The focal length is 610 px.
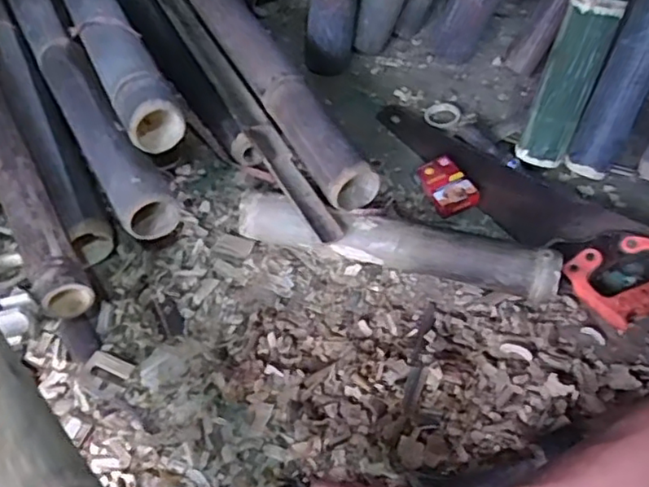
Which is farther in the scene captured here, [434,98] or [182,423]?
[434,98]

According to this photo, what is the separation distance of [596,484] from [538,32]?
0.735 metres

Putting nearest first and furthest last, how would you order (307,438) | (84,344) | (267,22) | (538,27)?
(307,438) → (84,344) → (538,27) → (267,22)

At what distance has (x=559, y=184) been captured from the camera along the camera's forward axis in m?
0.837

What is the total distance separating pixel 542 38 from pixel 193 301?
0.664 meters

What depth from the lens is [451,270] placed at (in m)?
0.725

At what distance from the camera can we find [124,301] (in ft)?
2.537

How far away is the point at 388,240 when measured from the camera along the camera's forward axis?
736 millimetres

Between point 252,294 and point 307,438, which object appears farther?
point 252,294

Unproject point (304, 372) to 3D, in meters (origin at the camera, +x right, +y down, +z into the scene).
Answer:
(-0.022, 0.147, 0.695)

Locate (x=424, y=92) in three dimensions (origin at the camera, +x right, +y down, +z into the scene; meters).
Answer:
(0.166, -0.250, 0.997)

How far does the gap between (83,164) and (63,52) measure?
0.195 m

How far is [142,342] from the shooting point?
74.1 cm

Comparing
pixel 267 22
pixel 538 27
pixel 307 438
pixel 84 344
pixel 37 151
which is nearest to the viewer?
pixel 307 438

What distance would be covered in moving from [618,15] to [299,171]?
1.468 feet

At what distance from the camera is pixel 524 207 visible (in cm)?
78.8

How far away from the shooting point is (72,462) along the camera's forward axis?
0.530 m

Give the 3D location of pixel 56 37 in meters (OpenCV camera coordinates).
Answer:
(-0.396, -0.307, 0.933)

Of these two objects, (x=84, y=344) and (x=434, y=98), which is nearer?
(x=84, y=344)

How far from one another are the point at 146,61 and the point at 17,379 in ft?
1.451

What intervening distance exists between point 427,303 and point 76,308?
1.334 ft

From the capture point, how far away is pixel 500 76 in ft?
3.263

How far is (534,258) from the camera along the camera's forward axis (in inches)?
27.20
